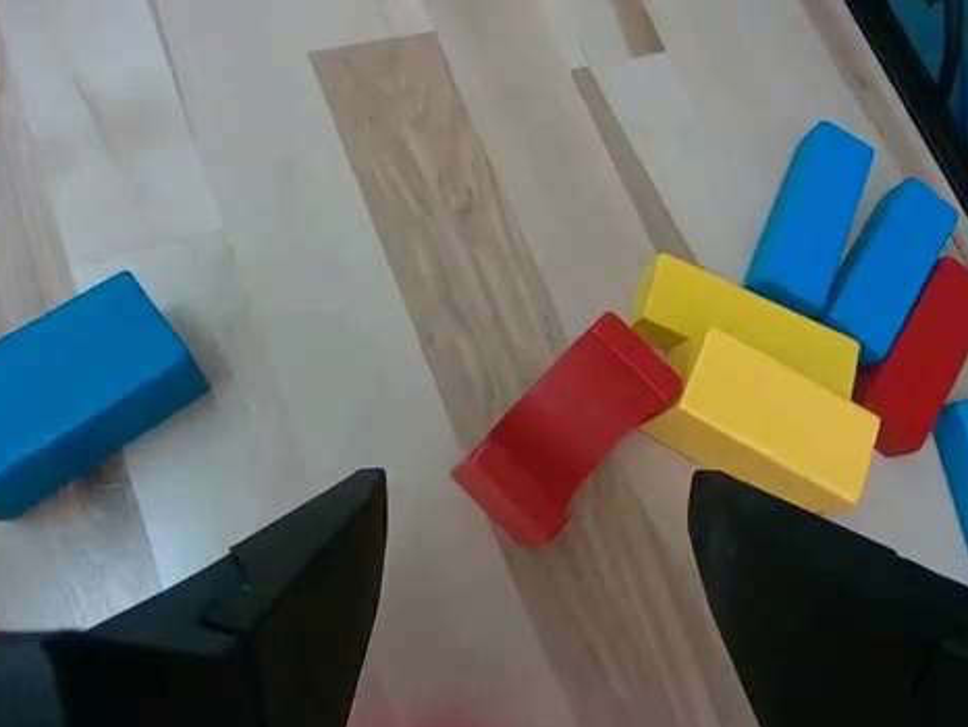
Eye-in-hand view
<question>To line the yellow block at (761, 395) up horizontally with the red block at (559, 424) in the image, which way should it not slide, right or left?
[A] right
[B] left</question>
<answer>A</answer>
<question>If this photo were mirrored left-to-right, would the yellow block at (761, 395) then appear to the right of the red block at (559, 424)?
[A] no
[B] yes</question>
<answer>A</answer>
